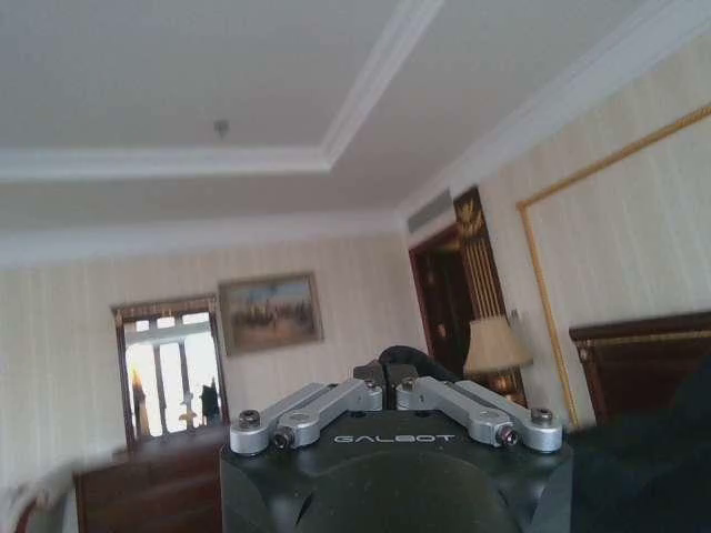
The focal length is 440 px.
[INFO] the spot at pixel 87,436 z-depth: 2.93 meters.
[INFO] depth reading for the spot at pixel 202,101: 2.11 meters.
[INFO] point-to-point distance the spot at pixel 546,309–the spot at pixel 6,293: 3.51 meters.
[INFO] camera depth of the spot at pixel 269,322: 3.50 meters.
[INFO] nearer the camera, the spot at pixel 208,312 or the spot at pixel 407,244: The spot at pixel 208,312.
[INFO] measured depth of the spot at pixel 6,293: 2.94 meters.
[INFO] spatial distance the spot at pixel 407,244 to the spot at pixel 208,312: 1.84 meters.
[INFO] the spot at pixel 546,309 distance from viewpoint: 2.56 meters.
